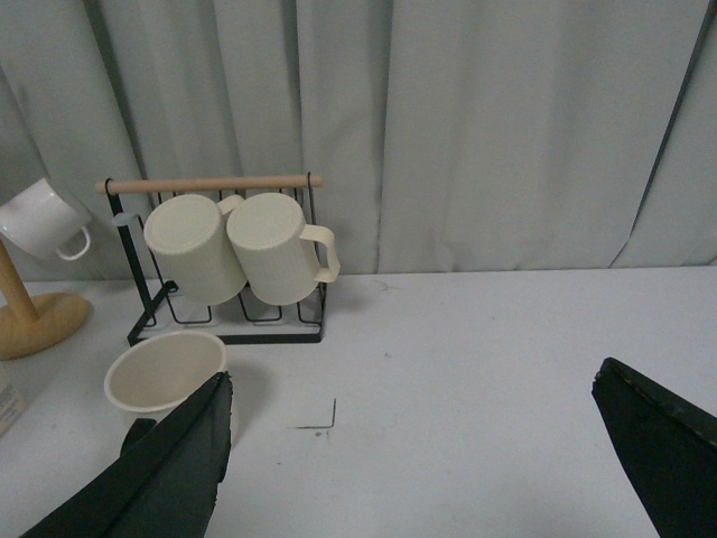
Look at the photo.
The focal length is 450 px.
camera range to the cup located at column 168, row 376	41.9 cm.
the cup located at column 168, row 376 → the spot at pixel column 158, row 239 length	12.9 cm.
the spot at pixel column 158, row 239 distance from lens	41.5 cm.
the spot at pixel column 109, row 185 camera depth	45.9 cm.
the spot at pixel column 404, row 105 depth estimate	49.1 cm.
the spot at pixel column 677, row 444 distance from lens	7.6 cm.
